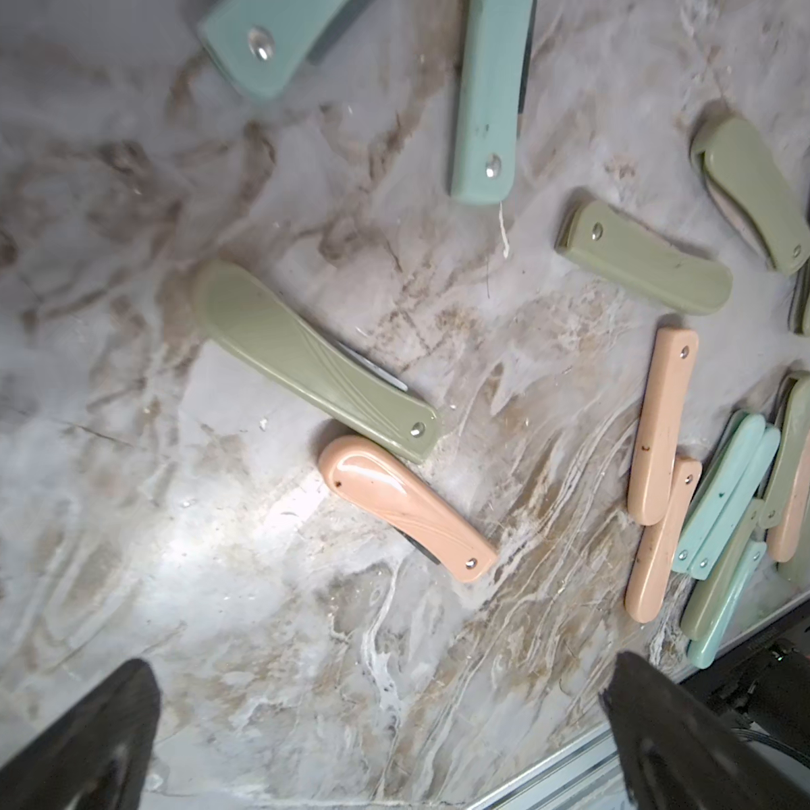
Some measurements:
Q1. As pictured, is the sage green knife seen at 305,358 to the right or the left of the gripper fingers?
A1. Left.

Q2. To land on the sage green knife seen at 305,358, should the pink knife seen at 402,516 move up or down on screen?
A2. Up.

